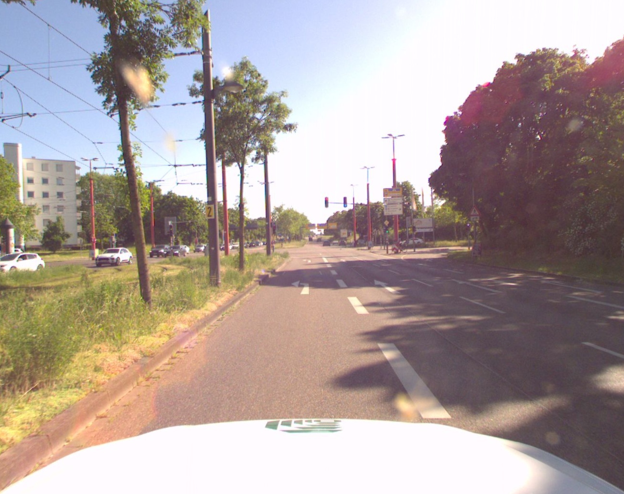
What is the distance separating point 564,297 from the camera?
500 inches

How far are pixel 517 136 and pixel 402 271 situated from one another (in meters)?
11.4

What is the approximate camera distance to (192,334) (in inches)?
293

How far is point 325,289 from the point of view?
1528 cm

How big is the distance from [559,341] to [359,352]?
308 cm

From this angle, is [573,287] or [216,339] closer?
[216,339]

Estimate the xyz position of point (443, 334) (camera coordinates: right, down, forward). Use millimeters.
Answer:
(2149, 1421, 7799)

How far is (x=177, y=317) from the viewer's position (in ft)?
26.4

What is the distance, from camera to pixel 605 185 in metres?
21.1

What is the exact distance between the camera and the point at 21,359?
14.3 ft

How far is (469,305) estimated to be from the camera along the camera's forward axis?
11202 millimetres

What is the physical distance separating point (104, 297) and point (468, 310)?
755cm

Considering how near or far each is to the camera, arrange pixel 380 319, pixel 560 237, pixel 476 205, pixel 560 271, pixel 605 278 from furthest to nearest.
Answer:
1. pixel 476 205
2. pixel 560 237
3. pixel 560 271
4. pixel 605 278
5. pixel 380 319

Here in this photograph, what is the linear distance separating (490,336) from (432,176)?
35.2 metres

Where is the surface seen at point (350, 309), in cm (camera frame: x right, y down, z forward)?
(84, 141, 1061)

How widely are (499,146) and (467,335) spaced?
80.0ft

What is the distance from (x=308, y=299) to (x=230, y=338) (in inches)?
207

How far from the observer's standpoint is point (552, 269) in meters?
20.9

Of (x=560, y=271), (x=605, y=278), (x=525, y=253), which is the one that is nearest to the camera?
(x=605, y=278)

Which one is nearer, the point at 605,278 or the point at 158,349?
the point at 158,349

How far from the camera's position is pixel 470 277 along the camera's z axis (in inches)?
778

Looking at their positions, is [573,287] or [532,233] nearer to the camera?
[573,287]

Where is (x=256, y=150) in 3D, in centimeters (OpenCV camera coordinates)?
(-228, -388, 1888)
